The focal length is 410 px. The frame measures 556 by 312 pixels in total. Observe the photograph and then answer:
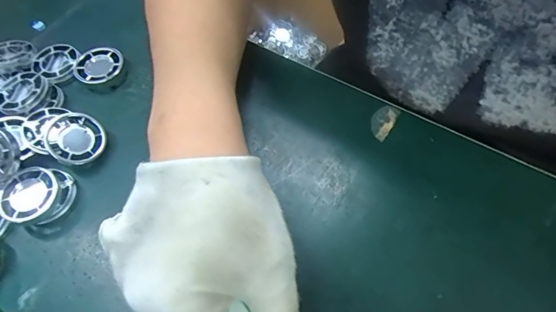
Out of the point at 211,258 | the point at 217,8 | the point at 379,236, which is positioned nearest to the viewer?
the point at 211,258

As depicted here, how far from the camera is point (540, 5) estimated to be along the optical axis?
0.922ft

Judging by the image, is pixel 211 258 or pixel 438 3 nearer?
pixel 211 258

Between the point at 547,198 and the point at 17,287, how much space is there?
34.2 centimetres

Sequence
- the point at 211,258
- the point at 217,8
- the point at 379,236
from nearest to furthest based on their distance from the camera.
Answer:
the point at 211,258, the point at 379,236, the point at 217,8

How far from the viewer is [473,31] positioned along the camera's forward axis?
0.314m

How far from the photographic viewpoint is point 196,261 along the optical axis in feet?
0.584

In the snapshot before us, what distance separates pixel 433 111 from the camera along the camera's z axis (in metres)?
0.345

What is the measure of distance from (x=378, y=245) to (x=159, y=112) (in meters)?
0.158

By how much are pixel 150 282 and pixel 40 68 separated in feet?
0.821

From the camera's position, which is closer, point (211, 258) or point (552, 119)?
point (211, 258)

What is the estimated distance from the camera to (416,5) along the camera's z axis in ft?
1.050

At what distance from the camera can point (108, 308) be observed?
0.246 m

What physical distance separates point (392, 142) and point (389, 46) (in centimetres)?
9.5

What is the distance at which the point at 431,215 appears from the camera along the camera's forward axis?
0.867 ft

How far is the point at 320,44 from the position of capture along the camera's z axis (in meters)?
1.335

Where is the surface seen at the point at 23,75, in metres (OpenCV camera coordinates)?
(-0.202, -0.064, 0.325)

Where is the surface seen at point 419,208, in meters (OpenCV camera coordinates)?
(0.093, 0.035, 0.267)

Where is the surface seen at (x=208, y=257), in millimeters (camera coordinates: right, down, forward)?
(-31, 45, 181)

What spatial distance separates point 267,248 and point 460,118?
22.4cm

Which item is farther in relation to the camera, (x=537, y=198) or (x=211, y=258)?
(x=537, y=198)

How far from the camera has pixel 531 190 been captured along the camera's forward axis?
0.267m

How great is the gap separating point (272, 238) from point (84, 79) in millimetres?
221
